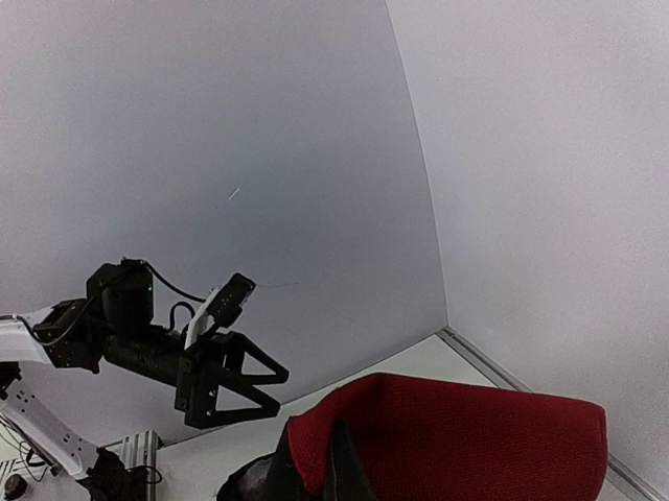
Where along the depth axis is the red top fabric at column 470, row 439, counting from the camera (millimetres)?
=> 114
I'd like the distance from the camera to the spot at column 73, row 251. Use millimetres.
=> 533
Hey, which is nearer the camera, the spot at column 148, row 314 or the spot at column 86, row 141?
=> spot at column 148, row 314
